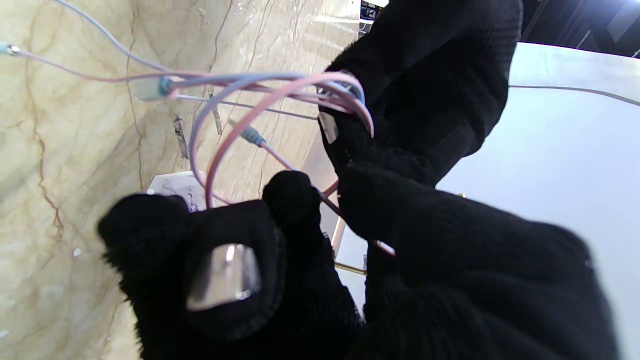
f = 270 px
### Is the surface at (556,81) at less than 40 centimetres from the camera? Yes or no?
No

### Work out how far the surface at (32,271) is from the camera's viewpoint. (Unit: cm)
15.3

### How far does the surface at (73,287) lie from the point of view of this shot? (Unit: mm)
178

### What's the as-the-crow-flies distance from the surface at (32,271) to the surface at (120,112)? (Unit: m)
0.107

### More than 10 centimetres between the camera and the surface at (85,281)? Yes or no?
Yes

